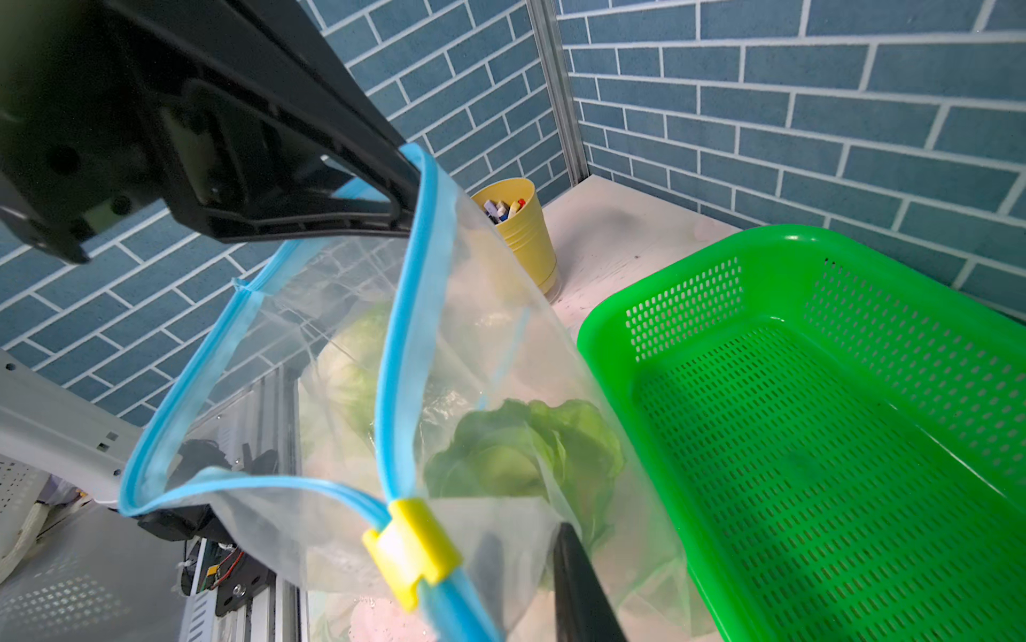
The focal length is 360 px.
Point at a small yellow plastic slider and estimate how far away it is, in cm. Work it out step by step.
Location: (414, 553)
Endpoints: (380, 570), (442, 528)
Apparent span = sqrt((442 - 380)^2 + (570 - 528)^2) = 75 px
Physical span: about 1.4 cm
Depth = focal length * physical span / apparent span = 360 * 1.4 / 75 = 6.7 cm
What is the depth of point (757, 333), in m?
0.41
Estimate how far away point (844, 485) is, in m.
0.30
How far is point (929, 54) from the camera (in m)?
0.29
